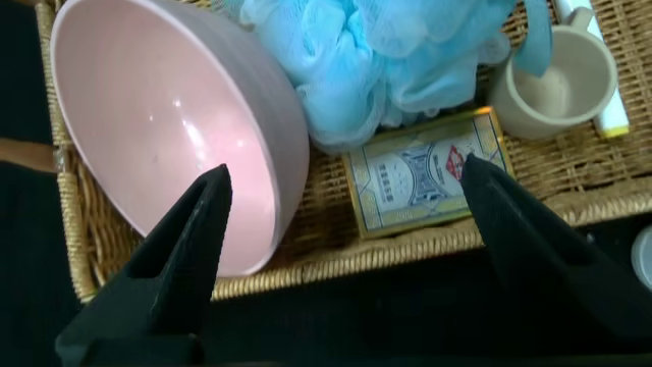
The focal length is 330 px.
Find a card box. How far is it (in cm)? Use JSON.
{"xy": [423, 171], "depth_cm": 19.9}
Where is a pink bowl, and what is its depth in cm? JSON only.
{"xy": [173, 122], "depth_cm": 20.2}
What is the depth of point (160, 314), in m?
0.065
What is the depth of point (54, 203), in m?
0.271
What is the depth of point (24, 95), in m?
0.280
